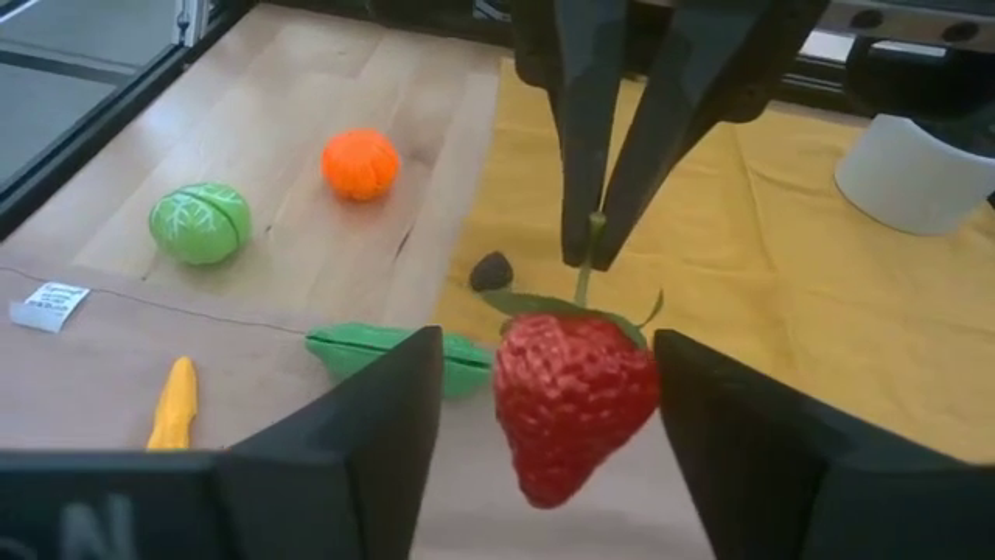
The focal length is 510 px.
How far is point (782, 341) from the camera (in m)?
0.322
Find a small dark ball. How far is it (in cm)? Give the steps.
Position in the image: (493, 268)
Opposite edges: (470, 274), (511, 268)
Size in pixels = sqrt((511 - 470)^2 + (274 - 268)^2) = 41 px
Actual size ≈ 2.6 cm
Distance from the camera = focal length * actual size / size in pixels = 510 * 2.6 / 41 = 32.3 cm
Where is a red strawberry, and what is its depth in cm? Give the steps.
Position in the image: (572, 405)
Opposite edges: (508, 443), (621, 330)
Size in pixels = sqrt((621 - 508)^2 + (443 - 330)^2) = 160 px
Actual size ≈ 2.8 cm
Distance from the camera = focal length * actual size / size in pixels = 510 * 2.8 / 160 = 8.9 cm
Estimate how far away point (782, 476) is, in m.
0.063
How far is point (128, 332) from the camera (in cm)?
27.1
